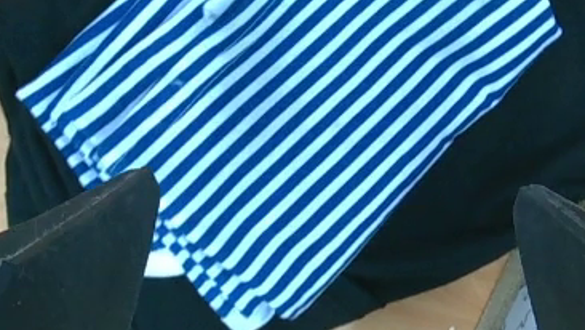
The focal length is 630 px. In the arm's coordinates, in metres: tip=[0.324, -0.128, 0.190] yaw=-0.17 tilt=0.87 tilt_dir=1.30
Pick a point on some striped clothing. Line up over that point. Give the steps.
Striped clothing: pixel (299, 60)
Going straight down, the gripper lands at: (301, 153)
Offset right in the picture: about -0.002 m
Offset up in the picture: about 0.041 m
Picture right, in the arm's axes = (cos(yaw), sin(yaw)) = (cos(-0.17), sin(-0.17)) = (0.986, -0.169)
Picture up, in the arm's axes = (-sin(yaw), cos(yaw)) = (0.169, 0.986)
Move = offset right * picture right + offset up * picture up = -0.002 * (0.986, -0.169) + 0.041 * (0.169, 0.986) = (0.005, 0.041) m
Goal = tip + move = (0.324, -0.128) + (0.005, 0.041) = (0.329, -0.087) m
Length of the move = sqrt(0.005^2 + 0.041^2) = 0.041 m
Lined up before moving (within 0.02 m)? 0.041 >= 0.02, so no
